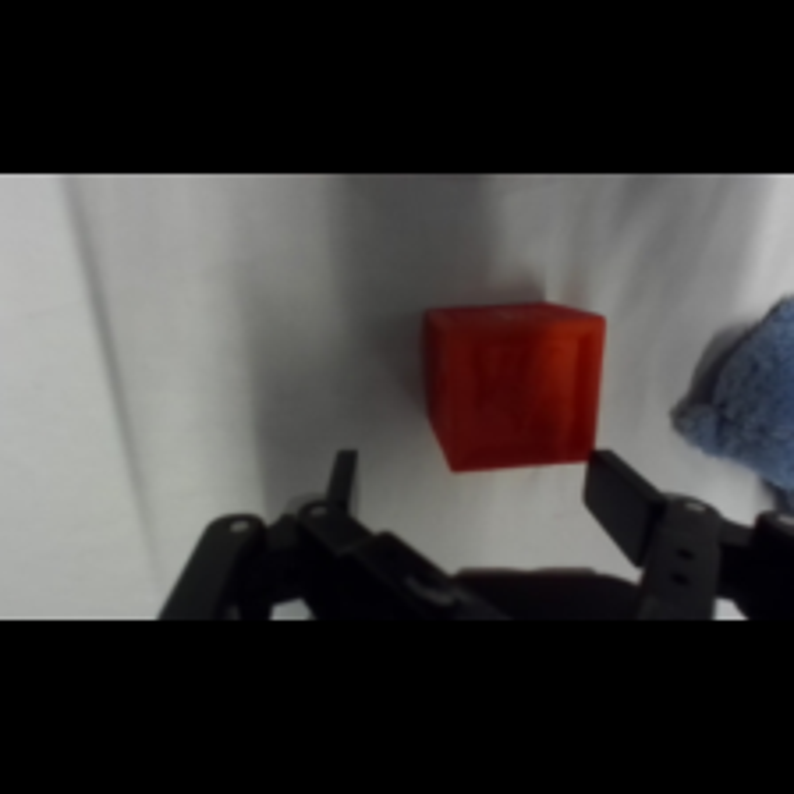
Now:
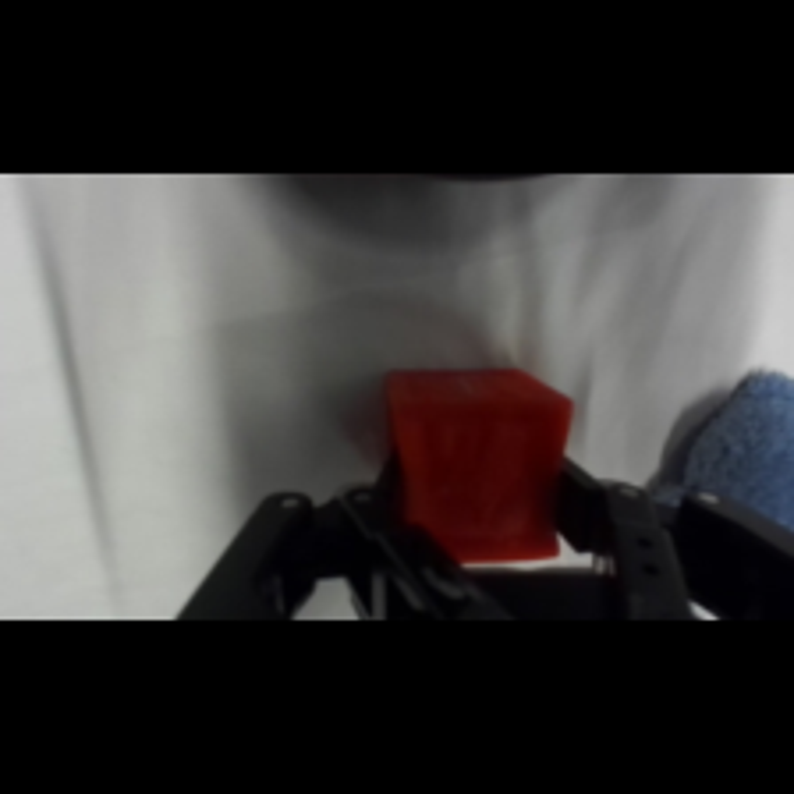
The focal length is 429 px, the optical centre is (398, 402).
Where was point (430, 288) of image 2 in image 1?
[474, 222]
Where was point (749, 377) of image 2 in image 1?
[781, 302]
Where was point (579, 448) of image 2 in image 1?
[613, 373]
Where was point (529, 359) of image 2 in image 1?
[568, 287]
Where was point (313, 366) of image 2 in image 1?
[367, 300]
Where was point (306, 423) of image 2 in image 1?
[361, 353]
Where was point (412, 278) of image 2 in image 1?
[458, 212]
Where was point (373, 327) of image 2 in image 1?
[422, 261]
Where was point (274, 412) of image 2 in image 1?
[332, 344]
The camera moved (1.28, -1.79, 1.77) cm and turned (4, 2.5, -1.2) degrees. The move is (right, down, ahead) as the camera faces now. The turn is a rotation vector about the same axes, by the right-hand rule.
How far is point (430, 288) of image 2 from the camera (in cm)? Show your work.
Match in image 1: (474, 222)
Lens distortion: small
Corrected for the turn = (474, 222) rotated by (-4, -2.5, 1.2) degrees = (456, 259)
Parallax in y = 259 − 288 = -29 px
Pixels from centre = 259 − 402 = -143 px
Depth = (focal length × move down − pixels from centre × move ahead) / parallax = (429 × (-1.79) − (-143) × 1.77) / (-29) = (-767.91 − (-253.11)) / (-29) = -514.8 / (-29) = 17.8 cm
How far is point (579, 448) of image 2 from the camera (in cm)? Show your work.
Match in image 1: (613, 373)
Lens distortion: small
Corrected for the turn = (613, 373) rotated by (-4, -2.5, 1.2) degrees = (590, 407)
Parallax in y = 407 − 448 = -41 px
Pixels from centre = 407 − 402 = 5 px
Depth = (focal length × move down − pixels from centre × move ahead) / parallax = (429 × (-1.79) − 5 × 1.77) / (-41) = (-767.91 − 8.85) / (-41) = -776.76 / (-41) = 18.9 cm
